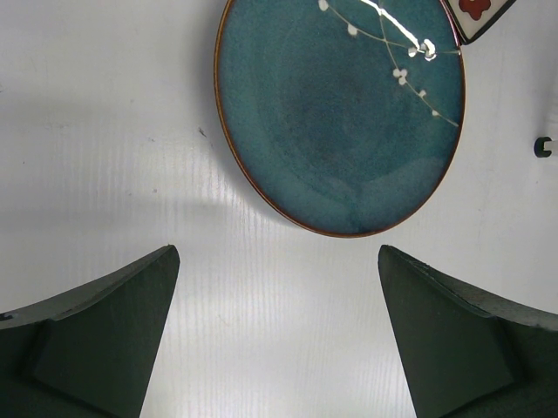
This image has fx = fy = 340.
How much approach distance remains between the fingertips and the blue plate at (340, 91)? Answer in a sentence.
The axial distance from the jaws to the blue plate at (340, 91) is 15.8 cm.
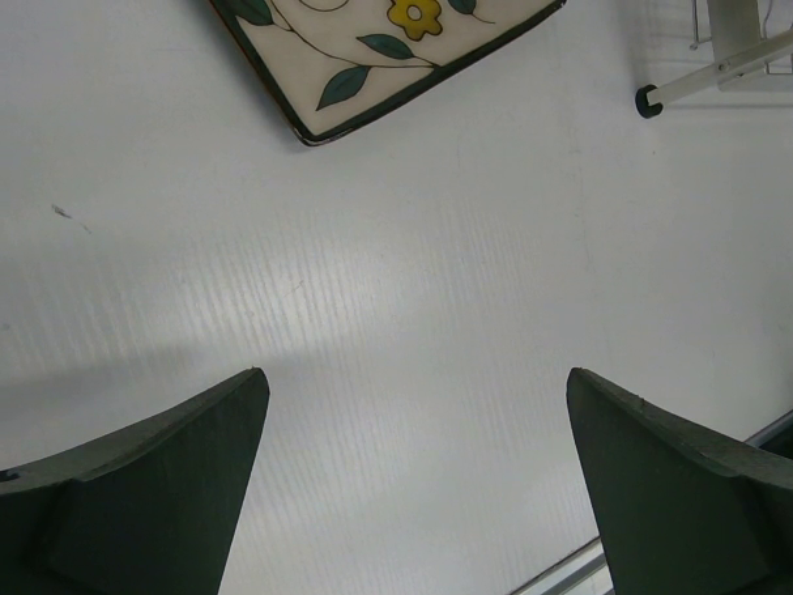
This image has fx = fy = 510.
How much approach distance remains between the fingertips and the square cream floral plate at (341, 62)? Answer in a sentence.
The axial distance from the jaws to the square cream floral plate at (341, 62) is 18.0 cm.
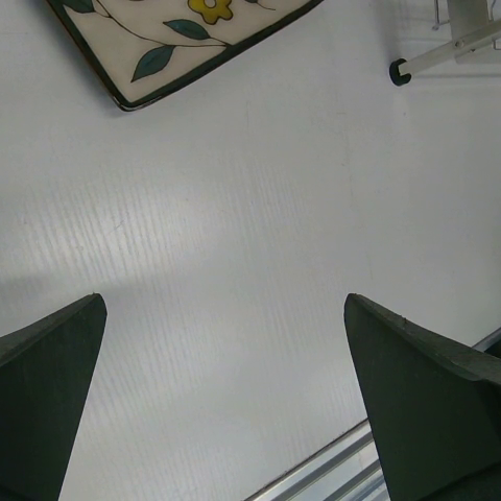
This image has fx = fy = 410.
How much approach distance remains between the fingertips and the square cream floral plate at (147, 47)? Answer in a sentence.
The axial distance from the jaws to the square cream floral plate at (147, 47) is 17.5 cm.
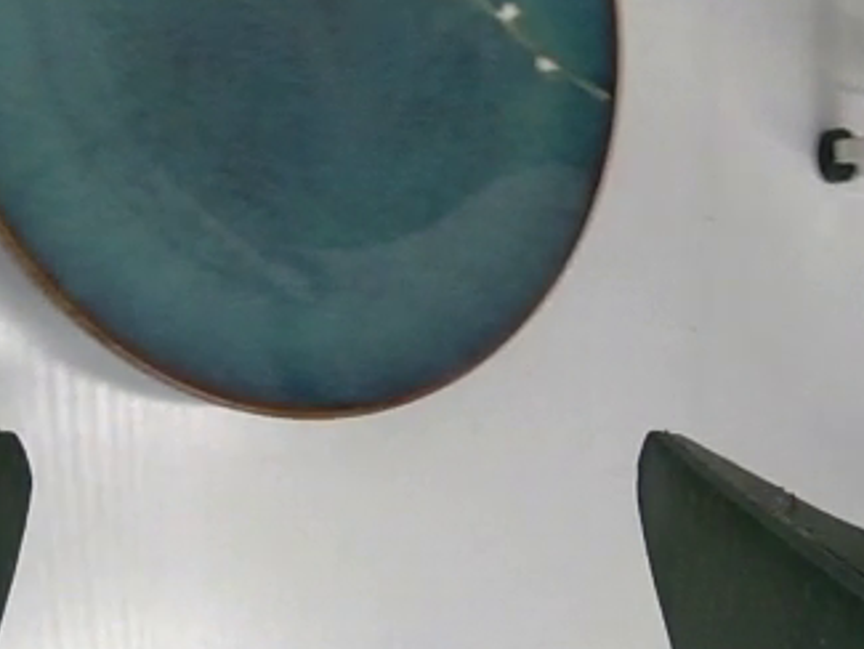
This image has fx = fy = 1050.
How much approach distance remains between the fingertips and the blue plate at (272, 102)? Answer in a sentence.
The axial distance from the jaws to the blue plate at (272, 102) is 14.8 cm.
